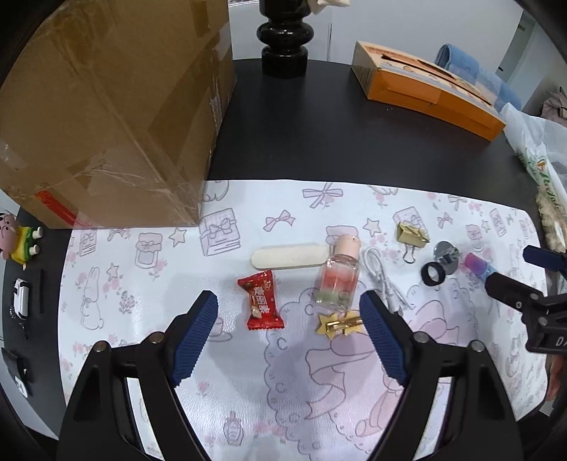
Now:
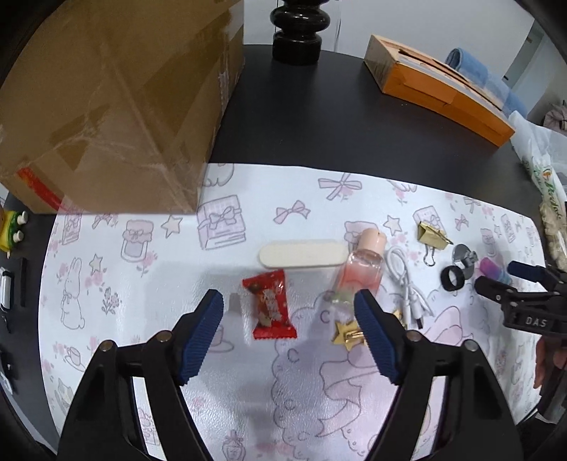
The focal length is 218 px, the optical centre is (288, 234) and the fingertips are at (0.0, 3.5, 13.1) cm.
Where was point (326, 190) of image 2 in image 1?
[310, 200]
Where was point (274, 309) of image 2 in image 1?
[263, 303]
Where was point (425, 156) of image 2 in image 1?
[409, 158]
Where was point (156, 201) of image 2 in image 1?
[163, 217]
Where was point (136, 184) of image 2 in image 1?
[146, 204]
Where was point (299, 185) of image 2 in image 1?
[286, 196]
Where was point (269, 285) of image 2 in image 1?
[259, 283]
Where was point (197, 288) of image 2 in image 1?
[201, 288]
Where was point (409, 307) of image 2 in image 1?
[386, 300]
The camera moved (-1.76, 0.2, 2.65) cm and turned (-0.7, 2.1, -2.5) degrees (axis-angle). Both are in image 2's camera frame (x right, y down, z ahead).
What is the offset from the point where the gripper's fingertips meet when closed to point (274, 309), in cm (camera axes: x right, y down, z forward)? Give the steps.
Match in image 1: (263, 303)
Lens distortion: small
With the camera's turn undone = (263, 303) rotated by (0.7, -2.1, 2.5) degrees = (252, 299)
Shift in x = 252 − 274 = -22 px
Pixels from centre = 252 − 288 = -36 px
Depth = (focal length × move right − pixels from centre × move ahead) / shift = (218 × (-1.76) − (-36) × 2.65) / (-22) = (-383.68 − (-95.4)) / (-22) = -288.28 / (-22) = 13.1 cm
Right of the camera ≈ -0.8 cm
Down from the camera ≈ 4.7 cm
From the fingertips = (right, down, depth) − fingertips = (-0.8, 4.7, 13.1) − (0.0, 3.5, 13.1) = (-0.8, 1.2, 0.0) cm
Between the fingers? maybe
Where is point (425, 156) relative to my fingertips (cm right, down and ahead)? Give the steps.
Match in image 1: (409, 158)
Lens distortion: too large to triangulate
Estimated depth ≈ 21.5 cm
Right of the camera ≈ 16.7 cm
Down from the camera ≈ -9.5 cm
From the fingertips = (right, down, depth) − fingertips = (16.7, -9.5, 21.5) − (0.0, 3.5, 13.1) = (16.7, -13.0, 8.4) cm
Between the fingers? no
